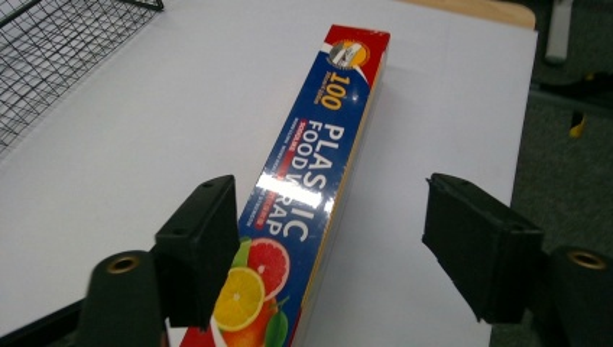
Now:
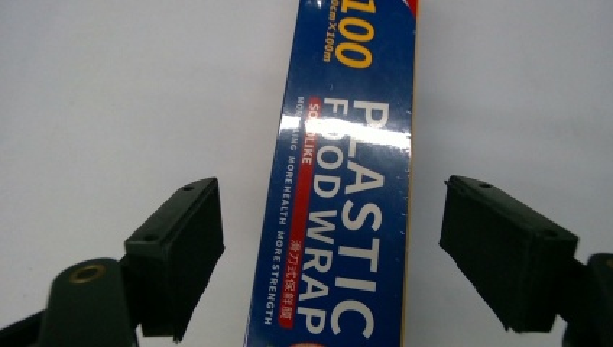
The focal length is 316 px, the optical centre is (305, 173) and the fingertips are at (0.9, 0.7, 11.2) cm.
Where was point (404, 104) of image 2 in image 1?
[353, 129]
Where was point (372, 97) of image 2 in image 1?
[336, 123]
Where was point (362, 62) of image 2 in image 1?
[335, 106]
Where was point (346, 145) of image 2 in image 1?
[315, 145]
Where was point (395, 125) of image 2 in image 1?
[345, 139]
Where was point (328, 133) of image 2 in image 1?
[307, 138]
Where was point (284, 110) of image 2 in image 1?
[285, 123]
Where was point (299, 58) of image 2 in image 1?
[301, 99]
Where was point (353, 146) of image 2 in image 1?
[319, 146]
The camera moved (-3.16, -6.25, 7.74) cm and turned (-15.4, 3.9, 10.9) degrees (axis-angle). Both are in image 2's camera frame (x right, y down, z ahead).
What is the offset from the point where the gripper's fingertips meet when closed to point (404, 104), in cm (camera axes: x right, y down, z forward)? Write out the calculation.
In image 1: (353, 129)
Lens distortion: small
With the camera's turn undone = (353, 129) rotated by (15.4, -3.9, -10.9) degrees = (316, 31)
Parallax in x = 316 - 404 = -88 px
Pixels from centre = 316 - 305 = 11 px
Depth = (focal length × move right - pixels from centre × move ahead) / parallax = (316 × (-3.16) - 11 × 7.74) / (-88) = (-998.56 - 85.14) / (-88) = -1083.7 / (-88) = 12.3 cm
Right of the camera = (x - centre x) × depth / focal length = (404 - 305) × 12.3 / 316 = 3.9 cm
Down from the camera = (y - centre y) × depth / focal length = (104 - 173) × 12.3 / 316 = -2.7 cm
Offset = (right, down, depth) - fingertips = (3.9, -2.7, 12.3) - (0.9, 0.7, 11.2) = (3.0, -3.4, 1.1) cm
Would the fingertips close on that exact spot? no
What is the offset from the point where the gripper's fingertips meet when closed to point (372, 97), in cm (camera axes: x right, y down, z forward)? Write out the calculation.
In image 1: (336, 123)
Lens distortion: small
With the camera's turn undone = (336, 123) rotated by (15.4, -3.9, -10.9) degrees = (297, 27)
Parallax in x = 297 - 372 = -75 px
Pixels from centre = 297 - 305 = -8 px
Depth = (focal length × move right - pixels from centre × move ahead) / parallax = (316 × (-3.16) - (-8) × 7.74) / (-75) = (-998.56 - (-61.92)) / (-75) = -936.64 / (-75) = 12.5 cm
Right of the camera = (x - centre x) × depth / focal length = (372 - 305) × 12.5 / 316 = 2.7 cm
Down from the camera = (y - centre y) × depth / focal length = (97 - 173) × 12.5 / 316 = -3.0 cm
Offset = (right, down, depth) - fingertips = (2.7, -3.0, 12.5) - (0.9, 0.7, 11.2) = (1.8, -3.7, 1.3) cm
Would the fingertips close on that exact spot? no
